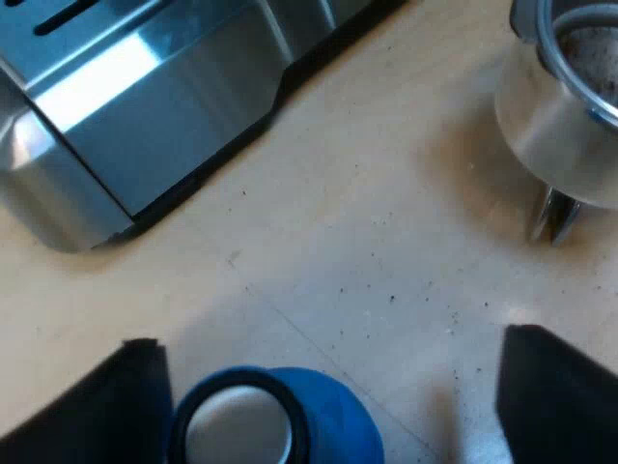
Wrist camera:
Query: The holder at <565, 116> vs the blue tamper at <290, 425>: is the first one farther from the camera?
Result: yes
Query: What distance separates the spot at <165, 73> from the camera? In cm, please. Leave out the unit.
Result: 15.8
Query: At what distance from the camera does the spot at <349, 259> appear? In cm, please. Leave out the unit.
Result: 18.5
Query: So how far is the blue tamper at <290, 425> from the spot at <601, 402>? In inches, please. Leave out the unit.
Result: 1.8
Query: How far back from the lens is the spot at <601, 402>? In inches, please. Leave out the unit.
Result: 3.4
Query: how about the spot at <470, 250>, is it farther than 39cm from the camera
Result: no
